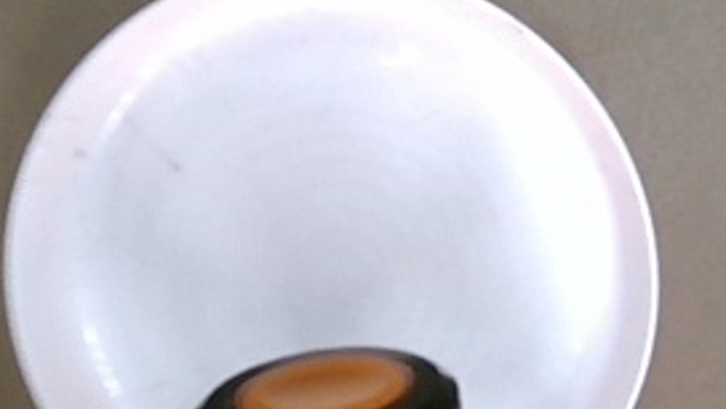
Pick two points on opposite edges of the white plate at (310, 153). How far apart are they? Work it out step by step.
Actual size ~ 18.2 cm
Edge pixels: (6, 248), (654, 266)
Apparent size = sqrt((654 - 6)**2 + (266 - 248)**2) = 648 px
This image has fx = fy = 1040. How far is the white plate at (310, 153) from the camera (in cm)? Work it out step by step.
Depth = focal length * actual size / apparent size = 1040 * 18.2 / 648 = 29.2 cm
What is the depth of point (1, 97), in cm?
29.6
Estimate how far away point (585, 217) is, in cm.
28.8
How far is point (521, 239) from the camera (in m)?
0.29
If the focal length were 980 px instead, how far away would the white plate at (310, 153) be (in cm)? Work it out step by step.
Depth = focal length * actual size / apparent size = 980 * 18.2 / 648 = 27.5 cm
